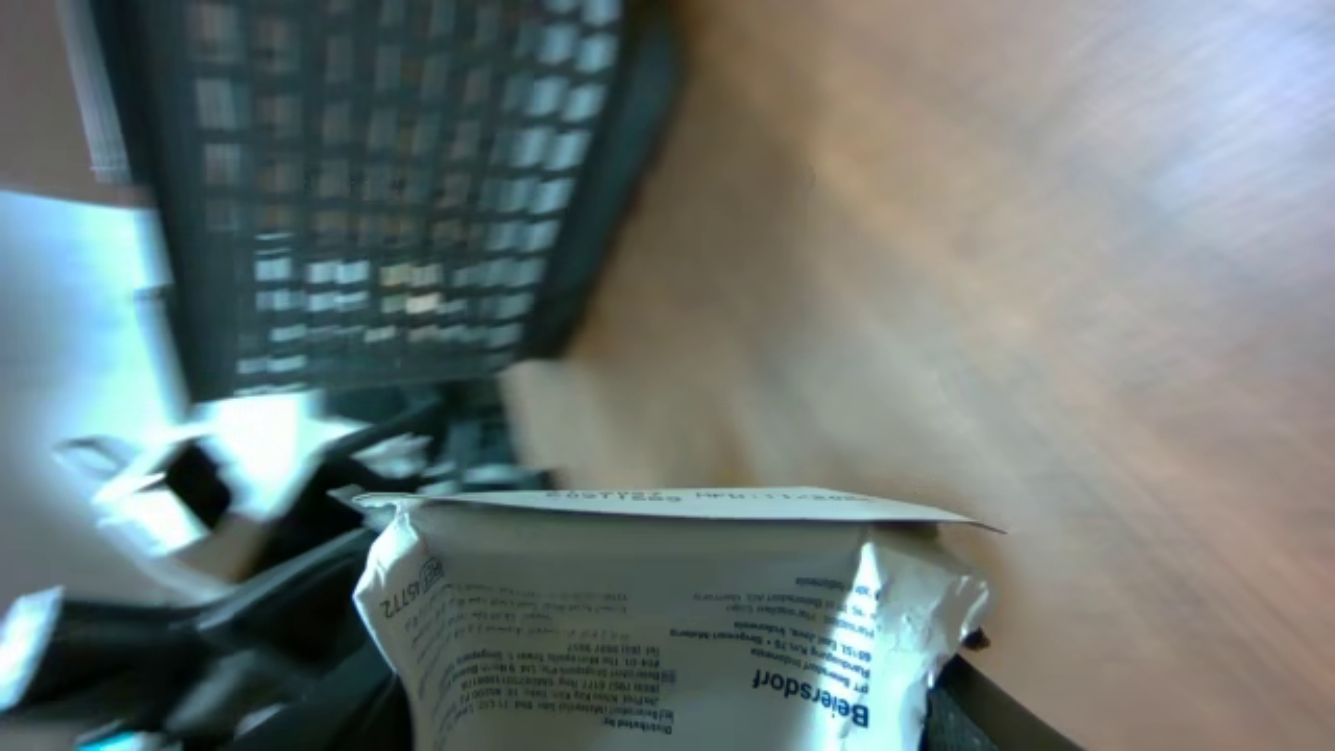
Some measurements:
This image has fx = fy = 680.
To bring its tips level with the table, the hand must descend 5.4 in.
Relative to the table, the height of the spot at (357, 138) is 6.7 in.
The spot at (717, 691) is 5.5 in above the table.
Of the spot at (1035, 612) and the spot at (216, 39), the spot at (216, 39) is higher.
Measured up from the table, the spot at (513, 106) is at 3.6 in.
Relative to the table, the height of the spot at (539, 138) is 2.8 in.
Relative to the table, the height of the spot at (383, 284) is 5.8 in.
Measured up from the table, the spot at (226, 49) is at 8.9 in.
